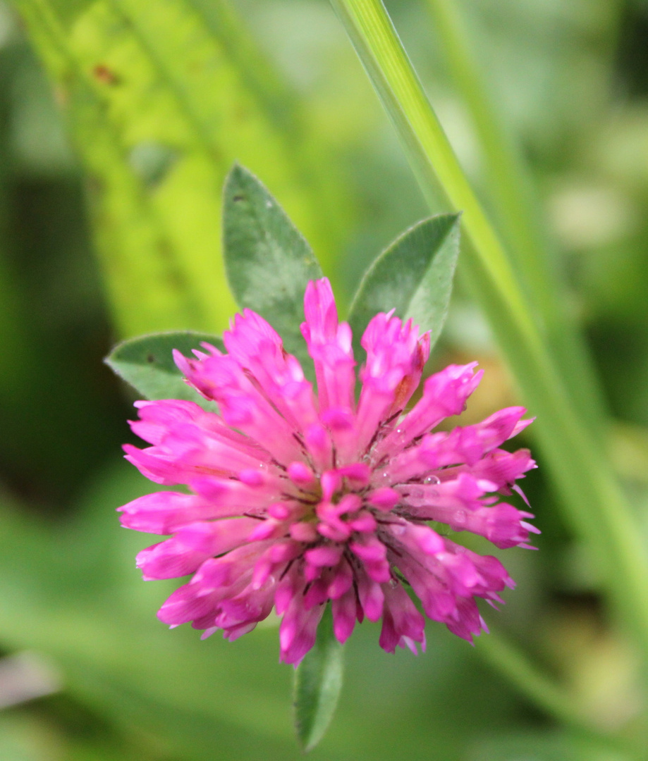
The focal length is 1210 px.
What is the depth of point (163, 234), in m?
0.119
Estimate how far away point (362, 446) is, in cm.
8.3
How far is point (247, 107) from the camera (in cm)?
11.8
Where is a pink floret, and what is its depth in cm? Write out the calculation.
Location: (326, 485)
Edges: (127, 458), (530, 516)
Span in pixels = sqrt((530 - 127)^2 + (516 - 458)^2) = 407 px
Physical span: about 2.7 cm
Depth = focal length * physical span / span in pixels = 1210 * 2.7 / 407 = 8.0 cm
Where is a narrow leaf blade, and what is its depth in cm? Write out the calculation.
Location: (266, 256)
Edges: (235, 167), (301, 359)
Span in pixels = sqrt((301 - 235)^2 + (359 - 167)^2) = 203 px
Physical span: about 1.5 cm
Depth = focal length * physical span / span in pixels = 1210 * 1.5 / 203 = 8.9 cm
